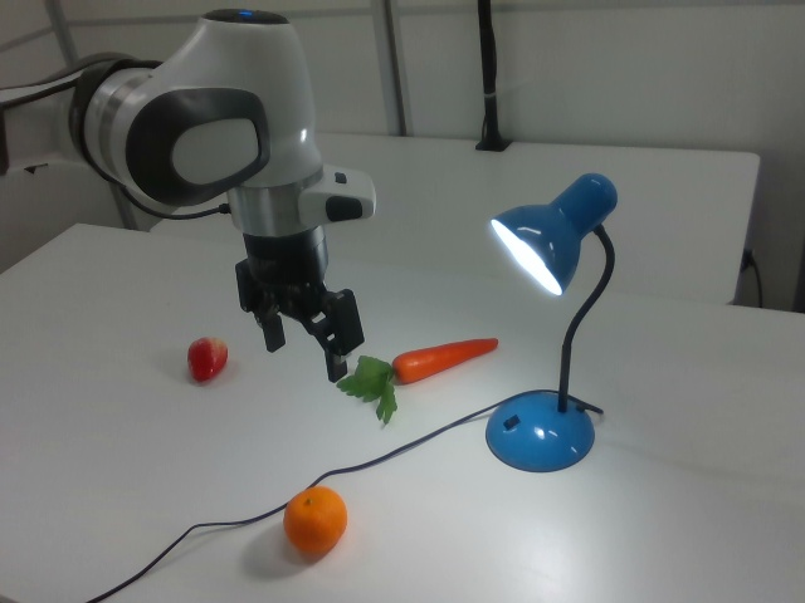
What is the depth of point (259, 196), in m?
0.641
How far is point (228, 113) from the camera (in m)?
0.562
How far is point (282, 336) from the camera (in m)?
0.814
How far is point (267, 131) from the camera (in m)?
0.602
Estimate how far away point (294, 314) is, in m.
0.728
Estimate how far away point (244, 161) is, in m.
0.585
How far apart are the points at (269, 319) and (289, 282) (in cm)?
11.1
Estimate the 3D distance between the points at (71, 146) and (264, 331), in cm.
26.6
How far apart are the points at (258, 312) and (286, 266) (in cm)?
11.3
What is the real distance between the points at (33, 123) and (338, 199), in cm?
24.6
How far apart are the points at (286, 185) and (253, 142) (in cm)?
6.1
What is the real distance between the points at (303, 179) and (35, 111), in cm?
21.2
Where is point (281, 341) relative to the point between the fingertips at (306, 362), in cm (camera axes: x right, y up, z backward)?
-3.0, 2.1, -2.5
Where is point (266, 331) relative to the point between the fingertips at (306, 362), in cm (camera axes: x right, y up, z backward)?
-4.2, 3.2, -0.2
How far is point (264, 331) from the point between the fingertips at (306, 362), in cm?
5.4
